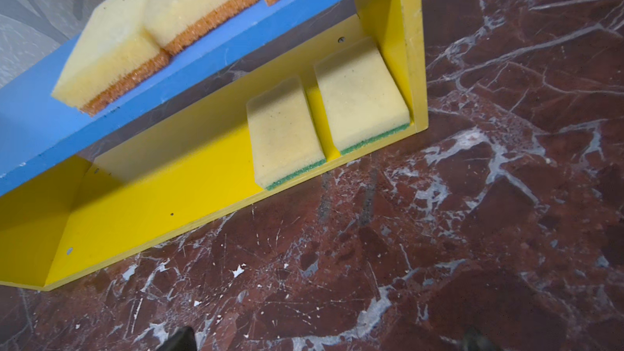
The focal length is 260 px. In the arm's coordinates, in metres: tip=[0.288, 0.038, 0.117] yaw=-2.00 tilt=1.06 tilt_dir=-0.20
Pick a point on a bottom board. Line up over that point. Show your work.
Bottom board: at (162, 179)
Going straight down, the gripper lands at: (382, 349)
Gap right in the image ≈ -0.262 m
Gap up in the image ≈ 0.186 m
Image right, in the arm's axes = (cos(yaw), sin(yaw)) = (cos(-2.00), sin(-2.00)) = (-0.416, -0.909)
Image up, in the arm's axes = (-sin(yaw), cos(yaw)) = (0.909, -0.416)
Move = gap right · image right + gap up · image up = -0.262 · (-0.416, -0.909) + 0.186 · (0.909, -0.416) = (0.278, 0.161) m
New position = tip + move = (0.288, 0.038) + (0.278, 0.161) = (0.566, 0.199) m
Distance to move = √(0.278² + 0.161²) = 0.321 m
Lined up before moving (within 0.02 m)? 0.321 ≥ 0.02, so no
